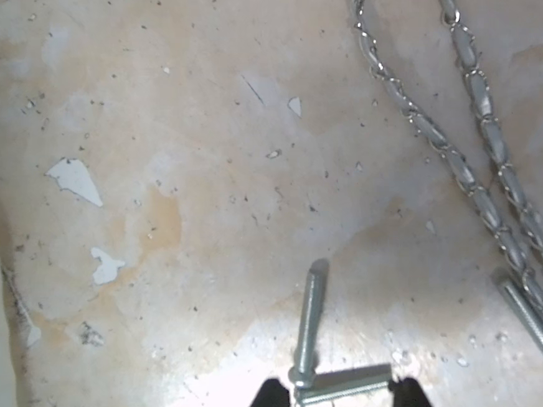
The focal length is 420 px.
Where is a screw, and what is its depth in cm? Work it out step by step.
Pixel: (316, 279)
Endpoints: (300, 387), (316, 261)
Size in the image = √((316 - 300)² + (387 - 261)²) = 127 px
Physical size ≈ 3.9 cm
Distance from the camera = focal length × physical size / size in the image = 420 × 3.9 / 127 = 12.9 cm
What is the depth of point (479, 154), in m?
0.129
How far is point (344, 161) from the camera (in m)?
0.133
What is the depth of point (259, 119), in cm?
13.4
